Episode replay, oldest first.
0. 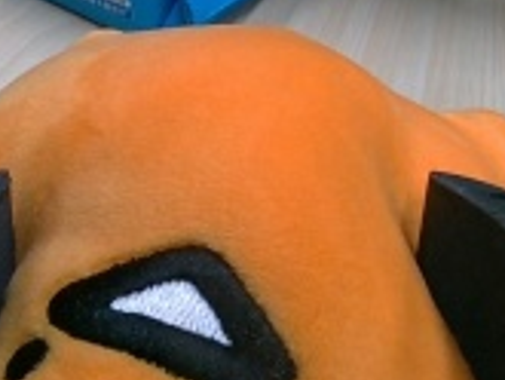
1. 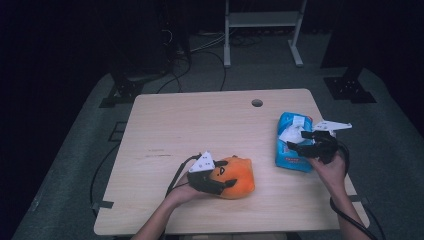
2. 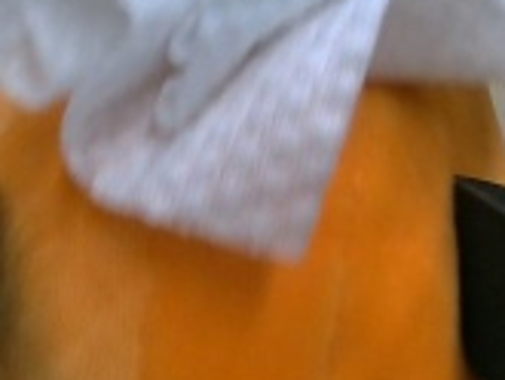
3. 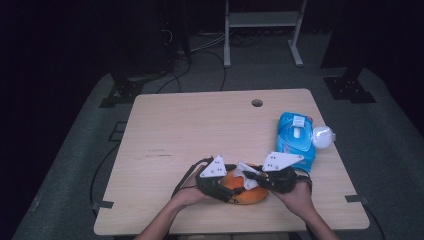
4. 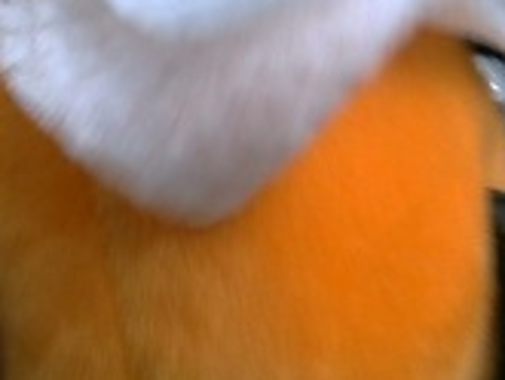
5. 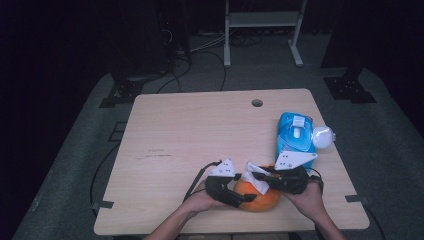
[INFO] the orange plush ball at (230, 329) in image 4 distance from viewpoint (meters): 0.07
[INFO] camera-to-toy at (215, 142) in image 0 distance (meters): 0.09
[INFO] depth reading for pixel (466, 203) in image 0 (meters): 0.09
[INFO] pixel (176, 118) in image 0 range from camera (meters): 0.09
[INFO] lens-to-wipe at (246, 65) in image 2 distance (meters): 0.08
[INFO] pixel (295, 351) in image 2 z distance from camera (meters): 0.09
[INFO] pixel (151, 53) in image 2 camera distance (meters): 0.08
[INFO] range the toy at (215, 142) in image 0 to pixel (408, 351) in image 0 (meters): 0.04
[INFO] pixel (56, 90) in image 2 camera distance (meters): 0.08
